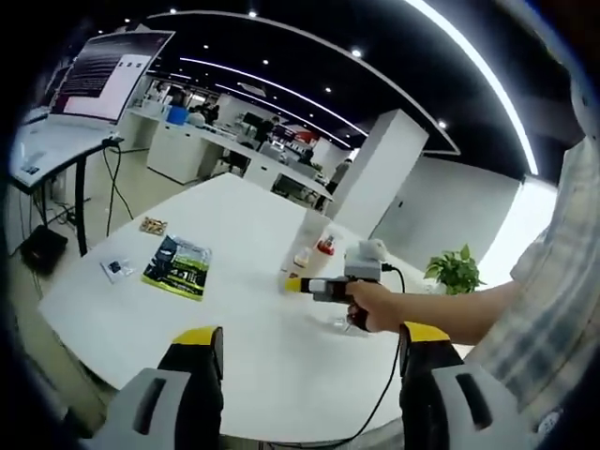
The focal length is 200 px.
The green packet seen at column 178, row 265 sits 31.1 cm from the camera.
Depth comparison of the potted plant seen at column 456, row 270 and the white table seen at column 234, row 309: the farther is the potted plant.
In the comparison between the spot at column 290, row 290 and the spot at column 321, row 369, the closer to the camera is the spot at column 321, row 369.
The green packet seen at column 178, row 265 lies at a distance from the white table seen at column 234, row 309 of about 13.7 cm.
